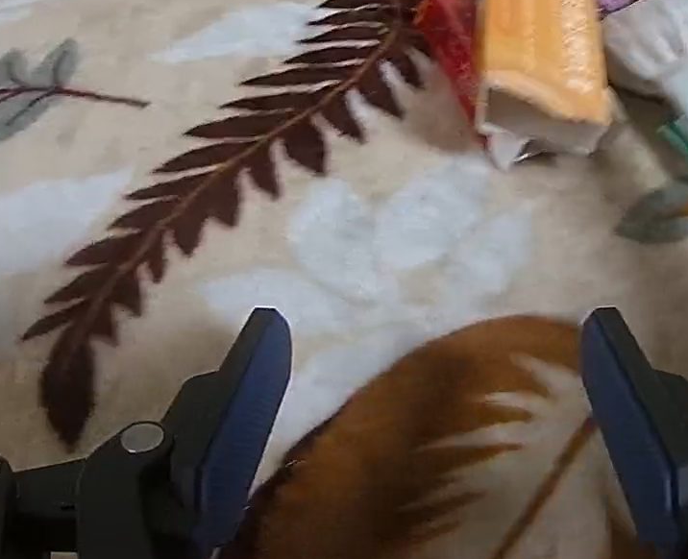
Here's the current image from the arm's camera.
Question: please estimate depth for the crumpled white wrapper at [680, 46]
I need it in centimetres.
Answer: 20.2 cm.

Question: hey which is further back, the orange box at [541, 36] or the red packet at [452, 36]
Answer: The red packet is the more distant one.

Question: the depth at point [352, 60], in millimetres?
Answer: It's roughly 225 mm from the lens.

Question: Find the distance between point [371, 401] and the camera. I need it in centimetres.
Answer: About 15.5 cm.

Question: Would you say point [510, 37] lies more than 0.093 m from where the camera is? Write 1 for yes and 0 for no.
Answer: 1

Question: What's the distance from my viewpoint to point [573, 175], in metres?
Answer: I'd estimate 0.209 m.

